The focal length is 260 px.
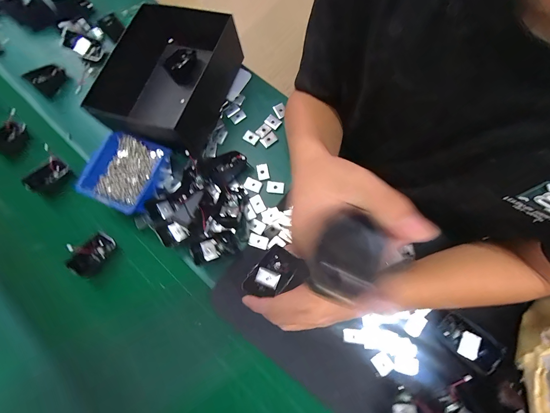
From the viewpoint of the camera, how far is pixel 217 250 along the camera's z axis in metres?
0.418

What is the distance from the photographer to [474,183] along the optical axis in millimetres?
254

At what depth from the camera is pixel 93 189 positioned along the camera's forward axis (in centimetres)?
42.2

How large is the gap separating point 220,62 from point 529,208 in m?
0.454

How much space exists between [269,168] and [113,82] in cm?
31.7

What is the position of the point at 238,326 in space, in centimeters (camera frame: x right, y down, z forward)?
(-5.9, 19.4, 41.6)

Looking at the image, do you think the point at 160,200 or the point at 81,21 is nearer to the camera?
the point at 160,200

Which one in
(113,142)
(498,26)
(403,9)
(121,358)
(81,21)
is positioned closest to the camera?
(498,26)

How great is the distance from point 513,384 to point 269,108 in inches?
21.25

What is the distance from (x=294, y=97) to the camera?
363 mm

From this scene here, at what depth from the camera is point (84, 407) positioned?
0.589 meters

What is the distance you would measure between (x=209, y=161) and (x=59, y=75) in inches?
15.26

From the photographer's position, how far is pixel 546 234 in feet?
0.822

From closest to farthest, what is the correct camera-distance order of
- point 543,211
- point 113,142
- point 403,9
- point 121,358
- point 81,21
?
1. point 403,9
2. point 543,211
3. point 113,142
4. point 81,21
5. point 121,358

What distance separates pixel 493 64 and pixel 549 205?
0.127 m

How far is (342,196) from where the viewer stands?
0.178m

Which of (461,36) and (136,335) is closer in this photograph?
(461,36)

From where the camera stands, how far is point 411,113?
0.819 feet

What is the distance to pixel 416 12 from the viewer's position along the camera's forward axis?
0.631ft

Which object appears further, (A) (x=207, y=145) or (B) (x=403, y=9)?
(A) (x=207, y=145)

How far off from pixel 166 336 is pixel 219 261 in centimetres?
45.6

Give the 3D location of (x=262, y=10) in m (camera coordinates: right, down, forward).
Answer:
(-0.036, -0.564, 0.741)

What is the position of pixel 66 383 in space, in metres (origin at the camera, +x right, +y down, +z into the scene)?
(-0.479, 0.407, 0.591)
